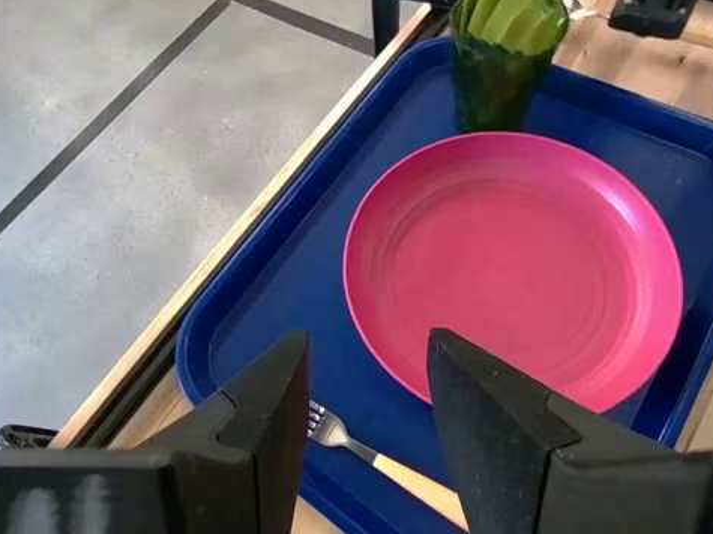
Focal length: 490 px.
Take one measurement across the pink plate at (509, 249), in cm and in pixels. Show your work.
Physical size ≈ 25.2 cm
Edge pixels: (344, 259), (681, 280)
Size in the image = √((681 - 344)² + (280 - 259)²) = 338 px
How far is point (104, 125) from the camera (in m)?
1.75
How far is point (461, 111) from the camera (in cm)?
45.5
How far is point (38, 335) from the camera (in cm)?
143.4
